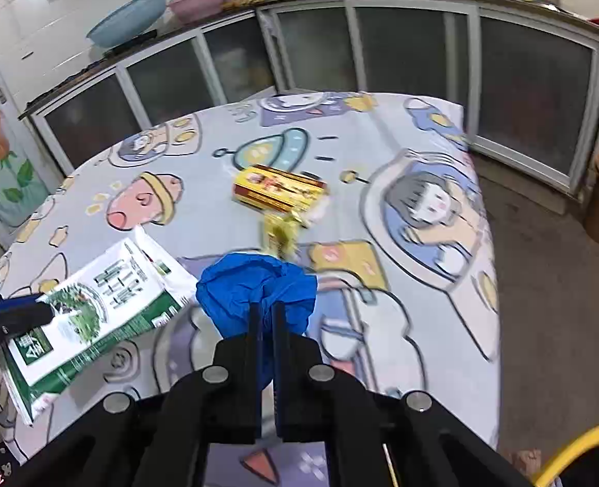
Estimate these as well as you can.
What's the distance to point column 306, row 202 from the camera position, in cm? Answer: about 36.3 centimetres
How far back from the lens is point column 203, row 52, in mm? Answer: about 1436 millimetres
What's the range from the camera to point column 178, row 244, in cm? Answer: about 39.3 centimetres
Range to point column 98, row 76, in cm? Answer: about 114.8 centimetres
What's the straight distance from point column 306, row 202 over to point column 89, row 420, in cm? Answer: about 32.6 centimetres
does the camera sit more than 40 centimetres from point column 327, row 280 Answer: no
